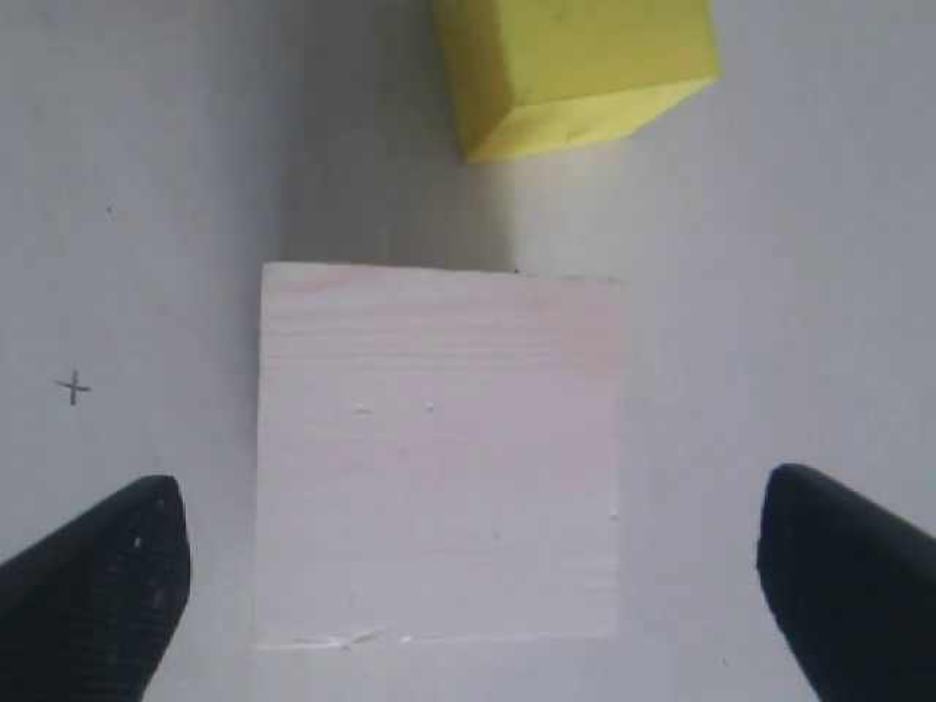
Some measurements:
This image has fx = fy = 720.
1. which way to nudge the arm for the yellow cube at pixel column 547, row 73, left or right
right
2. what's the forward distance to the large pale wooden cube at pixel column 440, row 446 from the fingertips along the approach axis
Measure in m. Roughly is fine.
0.04
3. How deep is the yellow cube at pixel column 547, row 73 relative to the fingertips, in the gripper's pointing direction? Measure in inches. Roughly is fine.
4
